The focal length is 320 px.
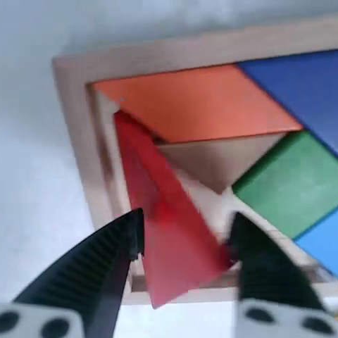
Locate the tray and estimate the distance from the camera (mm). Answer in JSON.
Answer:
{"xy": [80, 140], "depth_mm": 130}

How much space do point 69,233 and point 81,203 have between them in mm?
21

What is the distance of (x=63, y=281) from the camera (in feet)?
0.29

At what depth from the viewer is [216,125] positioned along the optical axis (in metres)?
0.13

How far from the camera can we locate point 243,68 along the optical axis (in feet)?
0.39

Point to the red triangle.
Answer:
(168, 267)

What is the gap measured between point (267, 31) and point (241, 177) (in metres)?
0.06

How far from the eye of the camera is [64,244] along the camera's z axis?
0.16m

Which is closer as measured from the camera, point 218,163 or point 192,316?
point 218,163

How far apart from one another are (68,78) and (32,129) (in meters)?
0.03

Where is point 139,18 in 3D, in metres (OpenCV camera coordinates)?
(-0.011, -0.054, 0.114)

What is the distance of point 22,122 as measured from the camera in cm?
13.1

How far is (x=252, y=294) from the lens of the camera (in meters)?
0.09

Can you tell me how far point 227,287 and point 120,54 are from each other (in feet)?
0.41

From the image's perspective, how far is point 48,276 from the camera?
0.292ft

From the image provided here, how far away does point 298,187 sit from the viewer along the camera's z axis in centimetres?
14.3

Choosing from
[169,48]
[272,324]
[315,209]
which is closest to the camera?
[272,324]

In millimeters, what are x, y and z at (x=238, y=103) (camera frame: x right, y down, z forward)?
(26, -25, 124)

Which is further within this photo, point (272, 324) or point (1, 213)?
point (1, 213)
